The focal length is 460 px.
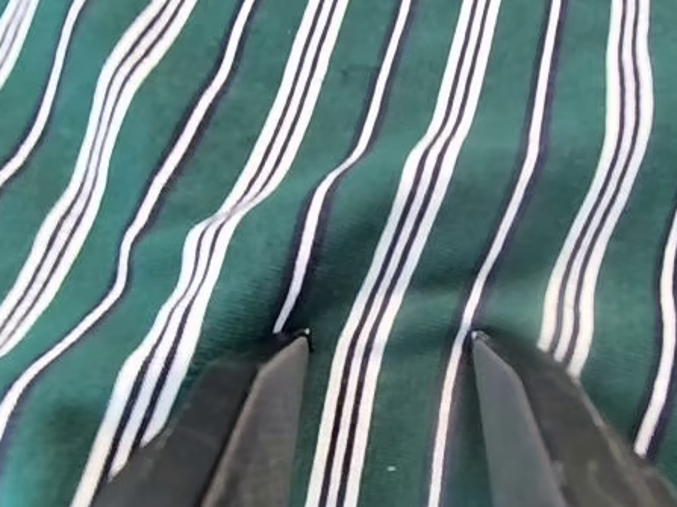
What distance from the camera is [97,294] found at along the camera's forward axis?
0.108 metres

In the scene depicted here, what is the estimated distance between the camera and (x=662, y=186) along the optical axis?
0.336ft

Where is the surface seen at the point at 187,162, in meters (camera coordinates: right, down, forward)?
(-0.037, -0.022, 0.119)

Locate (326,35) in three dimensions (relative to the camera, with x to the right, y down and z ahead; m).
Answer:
(-0.003, -0.058, 0.129)

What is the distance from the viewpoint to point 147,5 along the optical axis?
0.136 meters

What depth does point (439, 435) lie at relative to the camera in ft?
0.293

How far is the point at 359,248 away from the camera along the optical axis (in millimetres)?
104

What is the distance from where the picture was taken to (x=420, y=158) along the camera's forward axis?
0.109 meters

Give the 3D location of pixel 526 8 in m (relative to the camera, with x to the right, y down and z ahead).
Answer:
(0.049, -0.064, 0.123)

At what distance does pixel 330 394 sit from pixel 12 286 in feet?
0.254

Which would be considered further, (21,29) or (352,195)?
(21,29)

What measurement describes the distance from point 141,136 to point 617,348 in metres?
0.122

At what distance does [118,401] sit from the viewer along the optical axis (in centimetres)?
9.3

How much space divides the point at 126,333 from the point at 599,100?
12.2cm

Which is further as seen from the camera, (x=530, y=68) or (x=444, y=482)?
(x=530, y=68)

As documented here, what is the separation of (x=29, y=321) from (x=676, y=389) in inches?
5.50

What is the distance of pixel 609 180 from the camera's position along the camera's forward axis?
0.104m

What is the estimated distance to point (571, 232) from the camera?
102mm

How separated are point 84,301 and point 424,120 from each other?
90mm

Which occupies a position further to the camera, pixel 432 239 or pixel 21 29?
pixel 21 29
